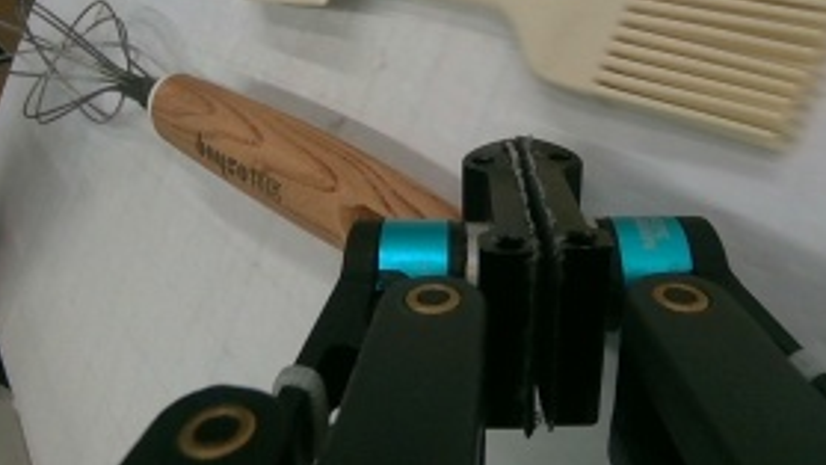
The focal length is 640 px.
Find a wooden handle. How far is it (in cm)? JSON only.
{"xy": [330, 188], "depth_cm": 11.5}
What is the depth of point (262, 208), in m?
0.172
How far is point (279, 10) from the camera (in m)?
0.194
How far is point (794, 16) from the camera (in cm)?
8.4
